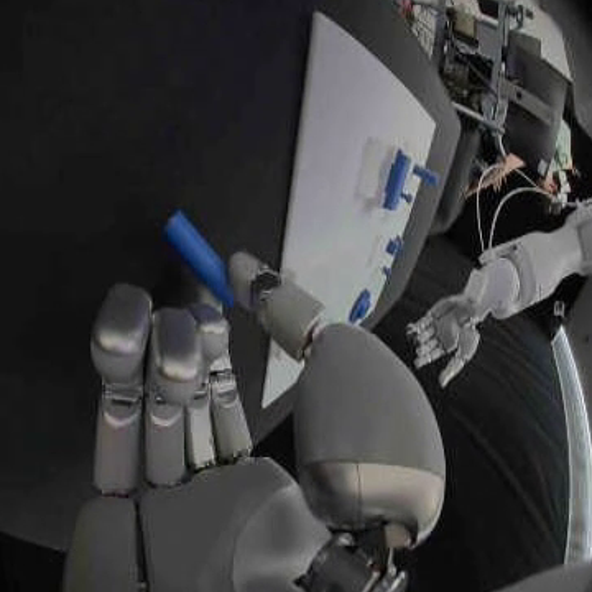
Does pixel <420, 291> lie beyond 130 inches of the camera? No.
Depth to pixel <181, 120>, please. Approximately 3.7 inches.
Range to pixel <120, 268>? Approximately 4.0 inches.
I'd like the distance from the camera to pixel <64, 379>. Approximately 3.5 inches.
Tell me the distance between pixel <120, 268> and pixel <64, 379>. Approximately 3.0 inches.
